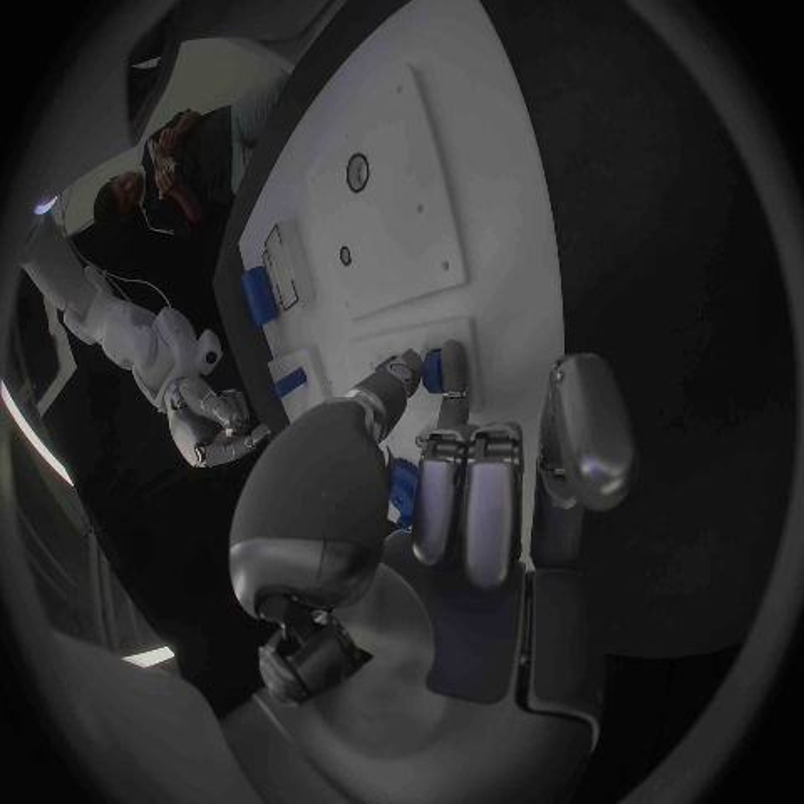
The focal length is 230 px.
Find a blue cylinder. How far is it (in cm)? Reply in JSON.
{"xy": [258, 292], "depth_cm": 23.8}
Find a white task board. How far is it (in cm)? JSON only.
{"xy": [401, 233], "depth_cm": 12.5}
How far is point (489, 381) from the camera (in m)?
0.140
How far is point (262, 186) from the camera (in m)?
0.204
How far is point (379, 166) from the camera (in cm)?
11.2
